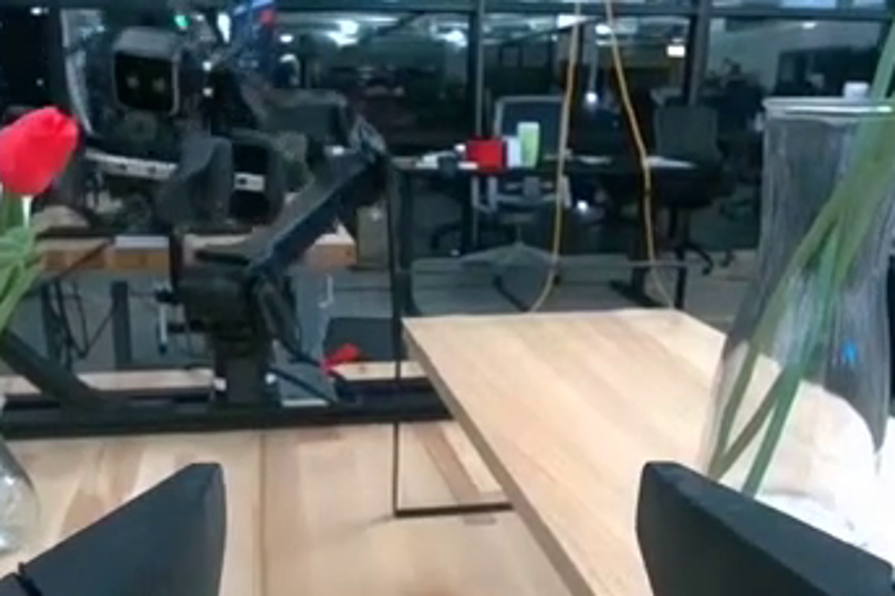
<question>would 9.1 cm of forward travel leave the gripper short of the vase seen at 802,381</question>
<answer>Yes.</answer>
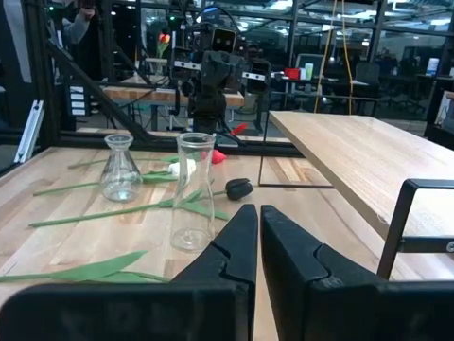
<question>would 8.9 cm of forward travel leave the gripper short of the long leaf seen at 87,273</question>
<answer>Yes.</answer>
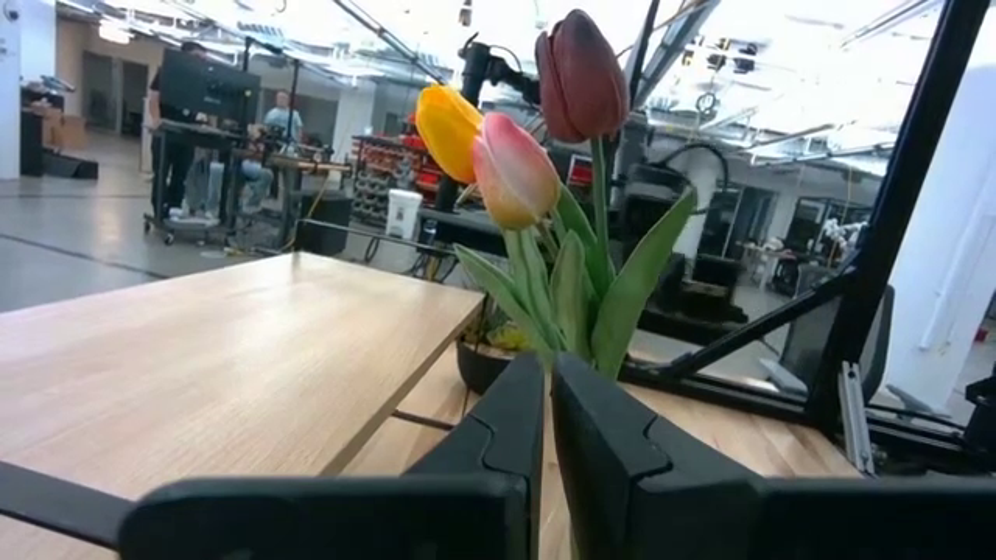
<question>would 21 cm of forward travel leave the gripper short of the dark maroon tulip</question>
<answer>No.</answer>
